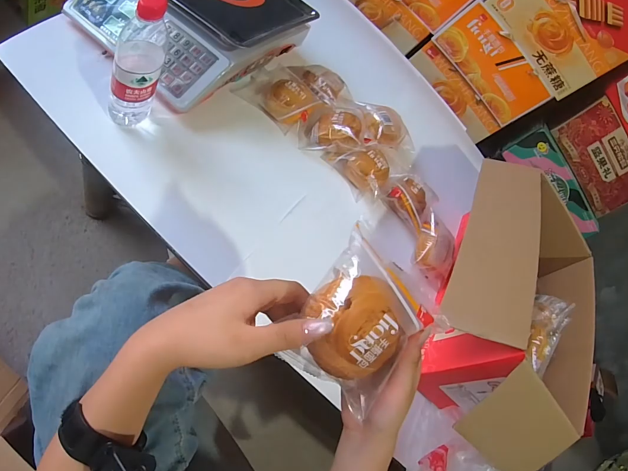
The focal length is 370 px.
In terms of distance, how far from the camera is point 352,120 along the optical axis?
59.4cm

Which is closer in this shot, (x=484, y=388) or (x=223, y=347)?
(x=223, y=347)

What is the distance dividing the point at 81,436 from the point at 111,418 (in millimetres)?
29

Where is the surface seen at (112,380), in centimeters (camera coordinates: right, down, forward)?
(-13.9, 10.1, 21.1)

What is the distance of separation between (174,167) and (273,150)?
0.16 m

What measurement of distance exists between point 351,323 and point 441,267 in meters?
0.43

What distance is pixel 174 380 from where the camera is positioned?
28.2cm

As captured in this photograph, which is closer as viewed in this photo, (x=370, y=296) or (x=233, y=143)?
(x=370, y=296)

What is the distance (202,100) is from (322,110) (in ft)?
0.69

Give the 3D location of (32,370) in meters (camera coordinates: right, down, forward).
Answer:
(-0.253, 0.121, 0.241)

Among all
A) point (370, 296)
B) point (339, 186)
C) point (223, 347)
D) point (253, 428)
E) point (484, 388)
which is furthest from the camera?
point (253, 428)

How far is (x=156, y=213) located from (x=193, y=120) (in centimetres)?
16.7

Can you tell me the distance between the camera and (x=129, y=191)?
1.389 feet

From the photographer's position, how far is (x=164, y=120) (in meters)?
0.48

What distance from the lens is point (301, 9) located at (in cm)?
58.5

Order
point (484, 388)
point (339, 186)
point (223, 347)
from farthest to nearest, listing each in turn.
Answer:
point (339, 186), point (484, 388), point (223, 347)

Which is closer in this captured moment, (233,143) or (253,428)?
(233,143)

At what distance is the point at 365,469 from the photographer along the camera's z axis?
286 millimetres

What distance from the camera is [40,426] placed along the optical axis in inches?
9.25

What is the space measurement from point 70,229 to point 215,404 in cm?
56.7

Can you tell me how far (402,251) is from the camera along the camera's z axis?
0.62 meters

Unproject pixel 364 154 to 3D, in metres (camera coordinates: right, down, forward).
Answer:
(0.086, -0.134, 0.595)

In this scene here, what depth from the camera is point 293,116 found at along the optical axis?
56.9cm
